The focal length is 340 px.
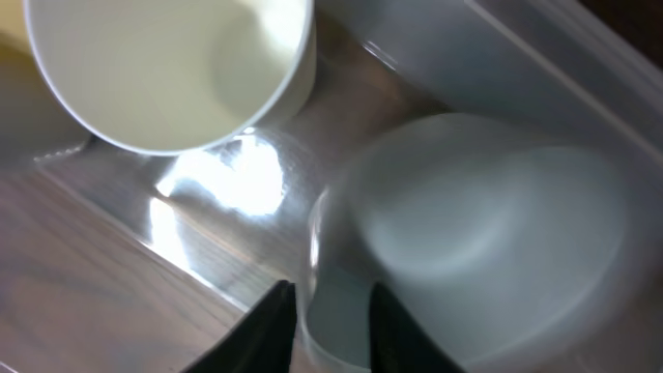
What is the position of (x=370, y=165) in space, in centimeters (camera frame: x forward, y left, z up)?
(16.8, -2.1, 1.0)

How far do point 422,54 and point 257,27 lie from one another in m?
0.082

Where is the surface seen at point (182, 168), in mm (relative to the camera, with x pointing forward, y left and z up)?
(182, 79, 9)

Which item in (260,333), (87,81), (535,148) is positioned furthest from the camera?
(535,148)

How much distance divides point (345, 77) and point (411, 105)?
3.6 cm

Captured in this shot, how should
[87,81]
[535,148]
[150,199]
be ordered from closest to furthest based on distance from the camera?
1. [87,81]
2. [535,148]
3. [150,199]

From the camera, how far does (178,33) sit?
0.470 feet

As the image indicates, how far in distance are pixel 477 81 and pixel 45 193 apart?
24.3cm

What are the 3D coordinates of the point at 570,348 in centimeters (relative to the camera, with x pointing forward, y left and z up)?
(18.1, -13.1, -8.9)

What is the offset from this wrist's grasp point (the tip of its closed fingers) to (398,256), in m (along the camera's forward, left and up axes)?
(0.074, -0.035, -0.001)

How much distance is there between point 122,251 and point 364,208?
0.143 metres

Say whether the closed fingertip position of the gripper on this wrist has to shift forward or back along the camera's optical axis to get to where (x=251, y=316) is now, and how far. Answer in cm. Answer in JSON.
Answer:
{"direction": "back", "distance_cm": 1.9}

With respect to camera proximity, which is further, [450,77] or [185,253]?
[185,253]

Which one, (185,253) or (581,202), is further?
(185,253)

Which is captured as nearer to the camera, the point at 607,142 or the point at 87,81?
the point at 87,81

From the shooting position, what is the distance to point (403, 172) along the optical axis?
6.41 inches

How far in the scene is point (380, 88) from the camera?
169 millimetres

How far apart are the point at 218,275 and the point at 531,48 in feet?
0.659

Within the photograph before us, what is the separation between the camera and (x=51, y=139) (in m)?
0.143

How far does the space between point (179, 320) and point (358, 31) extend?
19.3cm

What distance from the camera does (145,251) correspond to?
19.4cm

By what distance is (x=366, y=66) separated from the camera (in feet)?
0.551

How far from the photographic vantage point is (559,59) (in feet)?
0.515

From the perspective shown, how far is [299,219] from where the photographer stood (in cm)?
18.4

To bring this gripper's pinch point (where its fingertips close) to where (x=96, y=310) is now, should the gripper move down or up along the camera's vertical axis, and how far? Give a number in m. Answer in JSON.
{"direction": "down", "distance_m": 0.042}

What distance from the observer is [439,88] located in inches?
6.59

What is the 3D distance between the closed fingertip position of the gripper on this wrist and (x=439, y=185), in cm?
9.2
